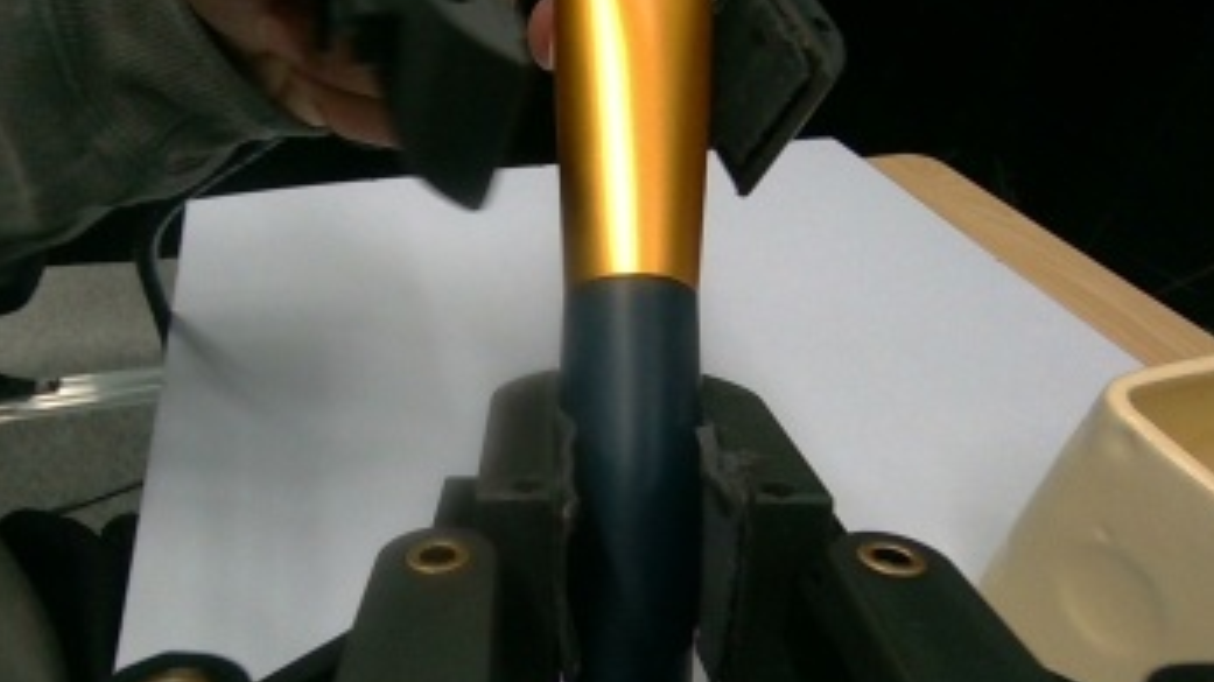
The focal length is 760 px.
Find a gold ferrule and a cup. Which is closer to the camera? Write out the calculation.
Gold ferrule: pixel (631, 29), depth ≈ 9.2 cm
Cup: pixel (1135, 578), depth ≈ 20.7 cm
Depths: 9.2 < 20.7
Closer: gold ferrule
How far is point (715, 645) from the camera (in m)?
0.083
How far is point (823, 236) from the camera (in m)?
0.502
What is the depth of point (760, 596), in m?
0.076
